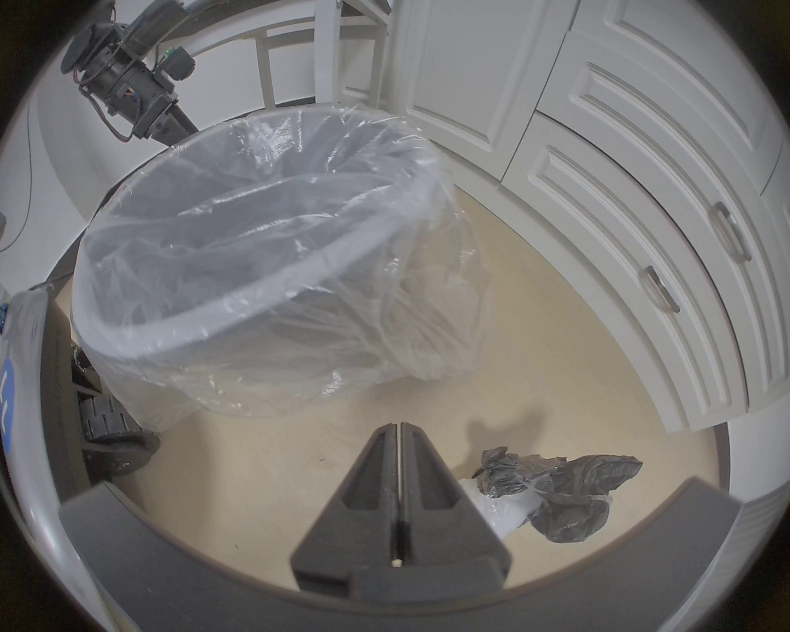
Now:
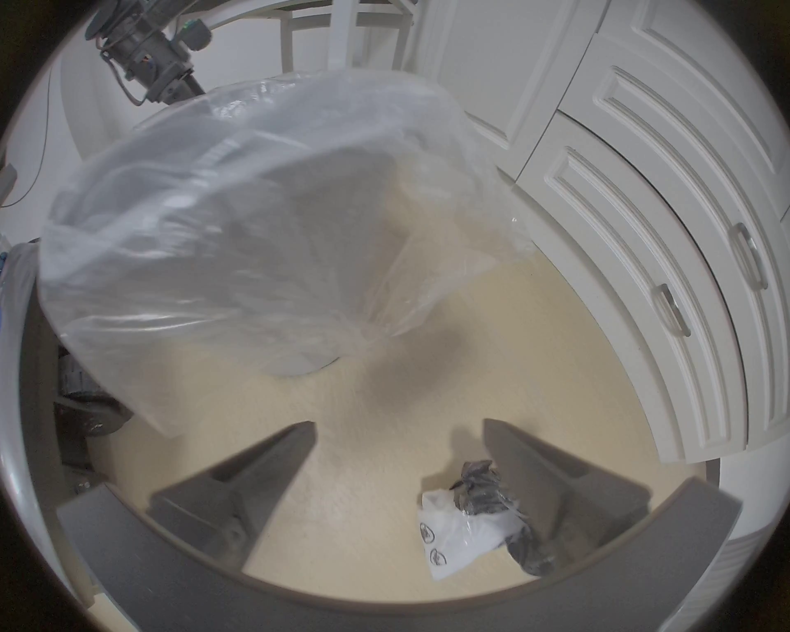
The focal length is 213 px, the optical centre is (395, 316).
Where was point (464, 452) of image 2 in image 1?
[481, 443]
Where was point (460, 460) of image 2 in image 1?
[478, 450]
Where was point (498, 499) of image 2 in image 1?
[517, 480]
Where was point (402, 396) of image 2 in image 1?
[418, 398]
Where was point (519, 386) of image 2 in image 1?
[523, 376]
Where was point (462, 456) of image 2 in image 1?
[479, 447]
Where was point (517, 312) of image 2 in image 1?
[514, 308]
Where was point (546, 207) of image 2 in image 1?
[532, 204]
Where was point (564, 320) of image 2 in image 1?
[559, 310]
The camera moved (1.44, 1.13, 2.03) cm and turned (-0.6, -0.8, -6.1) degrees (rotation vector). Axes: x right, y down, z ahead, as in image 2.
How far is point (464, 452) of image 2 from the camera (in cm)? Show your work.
In image 1: (481, 443)
Lens distortion: too large to triangulate
Depth by eye: about 22.6 cm
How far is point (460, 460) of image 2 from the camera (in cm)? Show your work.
In image 1: (478, 450)
Lens distortion: too large to triangulate
Depth by eye: about 22.1 cm
